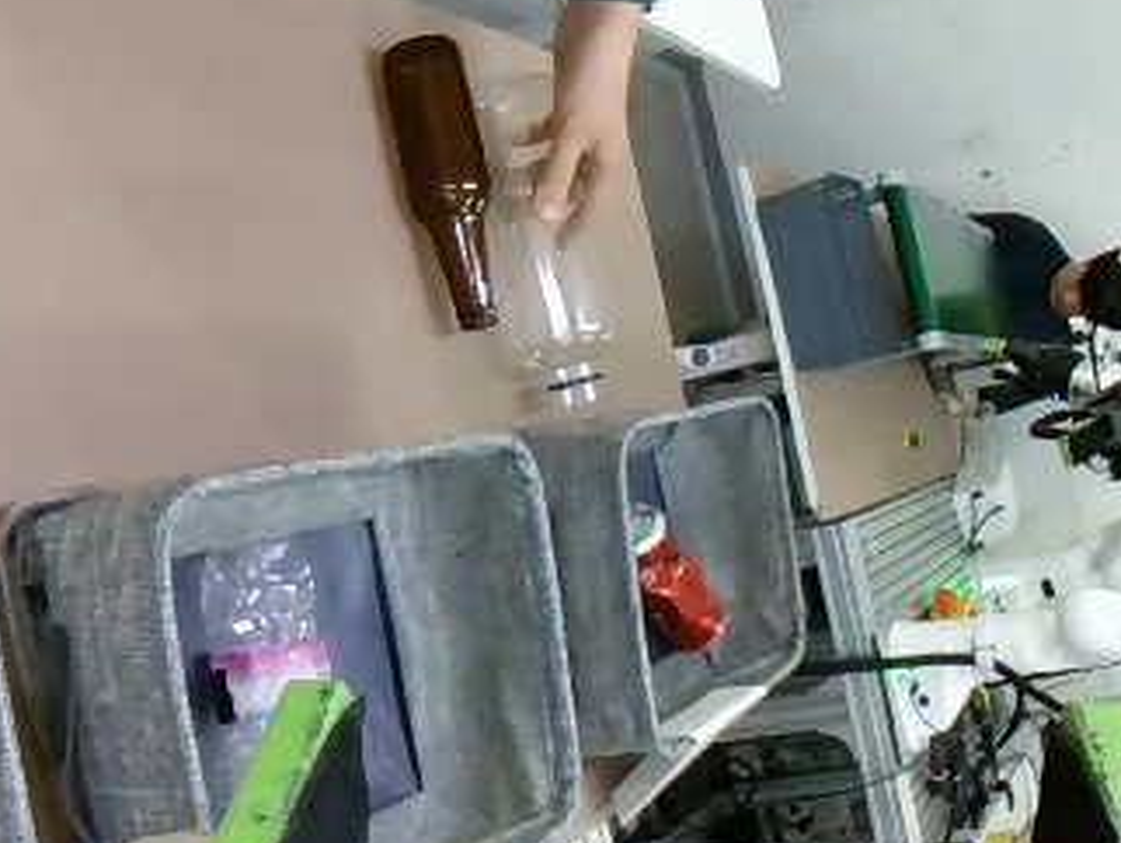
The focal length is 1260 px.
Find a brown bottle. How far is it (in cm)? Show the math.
Location: (426, 78)
Edge pixels: (416, 41), (480, 330)
Size in the image = √((480 - 416)² + (330 - 41)²) = 296 px
True size ≈ 19.7 cm
Distance from the camera = focal length · true size / size in the image = 1260 · 19.7 / 296 = 83.9 cm
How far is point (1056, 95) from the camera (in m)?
3.504
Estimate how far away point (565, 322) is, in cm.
99.0
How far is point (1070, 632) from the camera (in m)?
2.357
